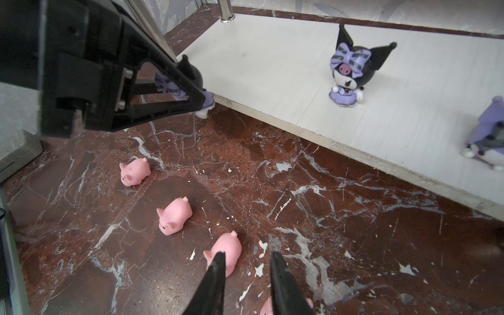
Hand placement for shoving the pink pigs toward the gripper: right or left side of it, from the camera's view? Left.
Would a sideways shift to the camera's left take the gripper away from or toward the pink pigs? Toward.
